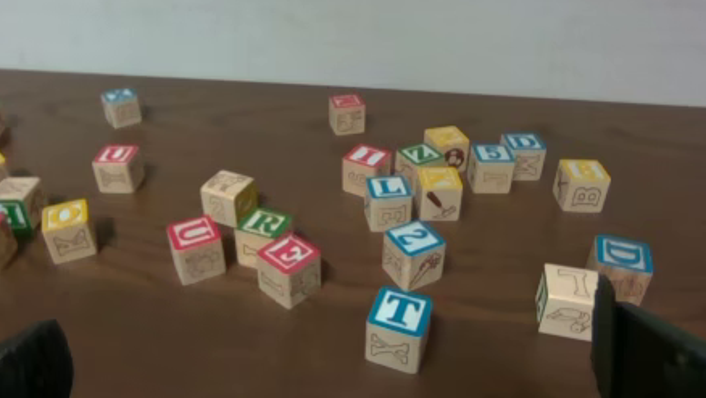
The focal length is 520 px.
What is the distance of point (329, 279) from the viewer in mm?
353

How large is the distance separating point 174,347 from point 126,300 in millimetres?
55

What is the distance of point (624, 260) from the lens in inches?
12.90

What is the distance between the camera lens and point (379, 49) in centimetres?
59.3

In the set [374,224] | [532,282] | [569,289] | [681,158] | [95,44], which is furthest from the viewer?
[95,44]

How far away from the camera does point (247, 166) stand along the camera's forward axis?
46.8 cm

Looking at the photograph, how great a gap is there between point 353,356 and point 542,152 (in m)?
0.245

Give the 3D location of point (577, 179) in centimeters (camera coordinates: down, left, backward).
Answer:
(-1.5, -17.0, -40.6)

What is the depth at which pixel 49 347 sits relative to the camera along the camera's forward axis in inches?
3.37

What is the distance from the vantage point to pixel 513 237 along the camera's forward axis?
393mm

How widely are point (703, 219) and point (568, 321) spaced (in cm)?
19.0

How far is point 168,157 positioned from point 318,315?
0.244 meters

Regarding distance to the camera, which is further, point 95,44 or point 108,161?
point 95,44

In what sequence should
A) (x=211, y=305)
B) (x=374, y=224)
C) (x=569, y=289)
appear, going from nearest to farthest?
(x=569, y=289) < (x=211, y=305) < (x=374, y=224)

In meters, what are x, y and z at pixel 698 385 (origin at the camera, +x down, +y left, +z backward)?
(0.026, -0.048, -0.076)

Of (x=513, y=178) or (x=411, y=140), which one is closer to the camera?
(x=513, y=178)

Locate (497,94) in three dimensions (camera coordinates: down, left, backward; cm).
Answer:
(-12.1, -16.5, -60.6)

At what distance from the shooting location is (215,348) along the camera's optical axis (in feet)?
0.997

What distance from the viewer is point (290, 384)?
0.940 ft

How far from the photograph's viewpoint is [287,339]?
1.021ft

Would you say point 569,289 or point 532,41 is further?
point 532,41

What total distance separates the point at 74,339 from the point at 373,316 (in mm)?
179

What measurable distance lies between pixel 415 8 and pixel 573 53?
6.98 inches
